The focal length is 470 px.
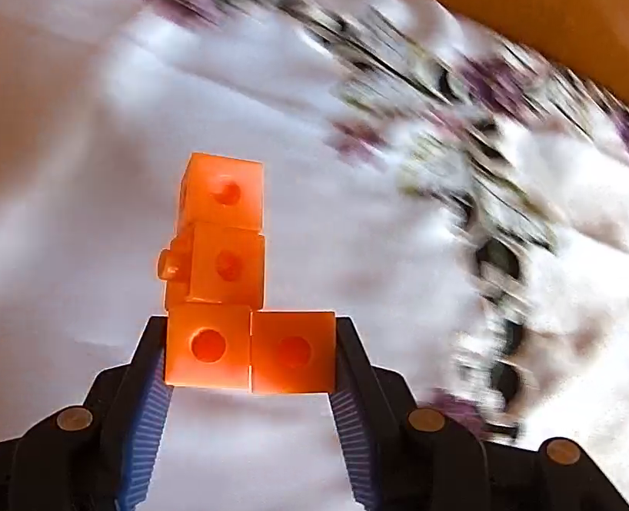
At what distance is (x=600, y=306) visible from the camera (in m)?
0.226

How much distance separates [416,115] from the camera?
247mm

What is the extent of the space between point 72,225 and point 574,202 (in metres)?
0.268

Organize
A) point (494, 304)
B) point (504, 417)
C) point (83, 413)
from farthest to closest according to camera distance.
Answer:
1. point (494, 304)
2. point (504, 417)
3. point (83, 413)

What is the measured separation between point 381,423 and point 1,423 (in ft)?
0.418

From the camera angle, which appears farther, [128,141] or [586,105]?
[586,105]

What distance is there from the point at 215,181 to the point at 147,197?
0.260 ft

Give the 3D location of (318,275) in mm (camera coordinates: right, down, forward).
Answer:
(2, 8, 192)

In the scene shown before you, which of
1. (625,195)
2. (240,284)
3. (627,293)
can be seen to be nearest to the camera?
(240,284)

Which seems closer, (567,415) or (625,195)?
(567,415)

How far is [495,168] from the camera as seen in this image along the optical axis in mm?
247

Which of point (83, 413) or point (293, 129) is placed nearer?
point (83, 413)

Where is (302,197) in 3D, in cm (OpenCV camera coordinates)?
(-0.5, -2.5, 20.6)

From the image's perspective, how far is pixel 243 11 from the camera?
0.251 metres

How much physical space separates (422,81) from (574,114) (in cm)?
13.1

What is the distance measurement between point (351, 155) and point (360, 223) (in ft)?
0.120

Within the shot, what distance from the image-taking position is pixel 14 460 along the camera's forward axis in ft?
0.202

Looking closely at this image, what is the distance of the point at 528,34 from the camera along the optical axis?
36.8 centimetres

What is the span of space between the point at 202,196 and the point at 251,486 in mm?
100

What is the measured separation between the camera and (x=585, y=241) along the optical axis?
243mm

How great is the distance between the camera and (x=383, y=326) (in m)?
0.189

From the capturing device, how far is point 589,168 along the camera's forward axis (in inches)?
10.75

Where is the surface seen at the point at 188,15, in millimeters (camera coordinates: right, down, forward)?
(-69, -136, 237)
